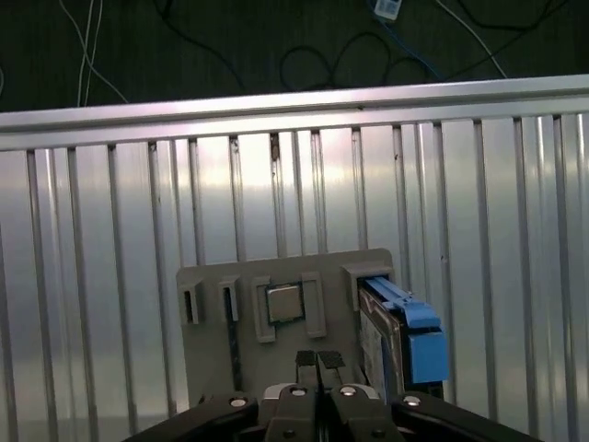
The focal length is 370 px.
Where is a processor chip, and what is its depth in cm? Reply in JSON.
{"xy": [282, 302], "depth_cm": 33.9}
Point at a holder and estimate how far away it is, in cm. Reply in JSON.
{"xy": [213, 346], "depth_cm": 35.0}
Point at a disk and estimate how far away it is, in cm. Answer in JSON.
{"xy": [379, 343], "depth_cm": 24.9}
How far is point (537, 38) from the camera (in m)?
1.19
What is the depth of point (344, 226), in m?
0.35
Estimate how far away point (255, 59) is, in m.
1.18
